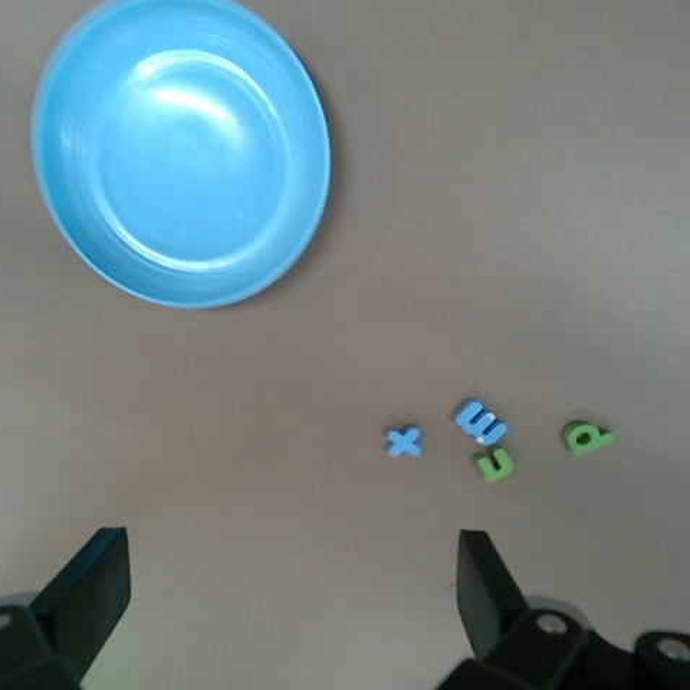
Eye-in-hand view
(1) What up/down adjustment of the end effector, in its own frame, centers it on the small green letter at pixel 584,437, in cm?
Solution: 3.0 cm down
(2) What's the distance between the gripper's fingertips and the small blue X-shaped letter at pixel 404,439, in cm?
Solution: about 28.6 cm
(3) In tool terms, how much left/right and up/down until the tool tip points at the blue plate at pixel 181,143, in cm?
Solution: 9.1 cm to the left / 18.6 cm up
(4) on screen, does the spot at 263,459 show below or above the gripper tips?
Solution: above
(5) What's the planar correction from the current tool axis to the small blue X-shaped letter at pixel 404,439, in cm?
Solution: 7.0 cm to the right / 3.2 cm down
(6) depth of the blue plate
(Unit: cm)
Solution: about 38.2 cm
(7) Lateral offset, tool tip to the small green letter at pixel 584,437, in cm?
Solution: 21.1 cm to the right
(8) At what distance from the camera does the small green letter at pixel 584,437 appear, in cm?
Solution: about 43.6 cm
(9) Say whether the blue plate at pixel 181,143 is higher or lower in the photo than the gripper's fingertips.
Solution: higher
